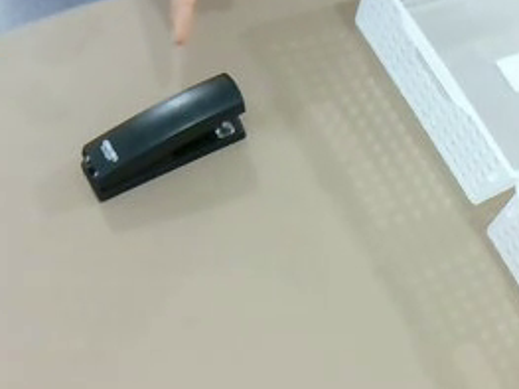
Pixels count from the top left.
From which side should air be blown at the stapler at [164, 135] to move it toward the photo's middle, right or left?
Left.
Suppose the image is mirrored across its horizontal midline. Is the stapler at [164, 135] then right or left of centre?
Left.
